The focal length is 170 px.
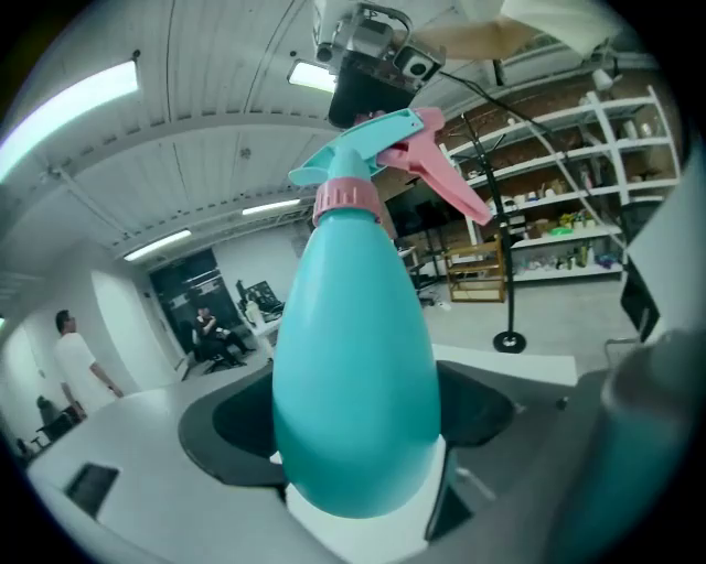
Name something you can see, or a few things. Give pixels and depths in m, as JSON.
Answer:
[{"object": "bottle", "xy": [353, 364], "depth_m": 0.056}]

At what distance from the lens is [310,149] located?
2408mm

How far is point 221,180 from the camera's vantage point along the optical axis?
6.822ft

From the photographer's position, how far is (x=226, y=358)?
2540mm

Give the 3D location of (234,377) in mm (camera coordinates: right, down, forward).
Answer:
(-1911, 1561, 2168)

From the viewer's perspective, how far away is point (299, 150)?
91.80 inches

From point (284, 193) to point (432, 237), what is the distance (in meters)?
3.457

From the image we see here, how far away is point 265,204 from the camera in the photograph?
3.034 m

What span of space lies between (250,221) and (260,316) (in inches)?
132.76

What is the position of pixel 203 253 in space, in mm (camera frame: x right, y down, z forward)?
(-4091, -776, 3682)

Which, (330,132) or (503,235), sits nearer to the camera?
(503,235)

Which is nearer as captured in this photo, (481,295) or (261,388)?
(261,388)

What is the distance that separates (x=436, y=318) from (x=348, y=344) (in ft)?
7.508

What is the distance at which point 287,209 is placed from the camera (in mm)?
4307

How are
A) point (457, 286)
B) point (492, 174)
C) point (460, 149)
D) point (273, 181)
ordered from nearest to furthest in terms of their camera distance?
point (492, 174) → point (460, 149) → point (457, 286) → point (273, 181)

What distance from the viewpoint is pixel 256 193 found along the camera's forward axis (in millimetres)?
3063

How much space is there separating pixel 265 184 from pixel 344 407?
3952mm

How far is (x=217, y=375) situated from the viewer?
7.742ft
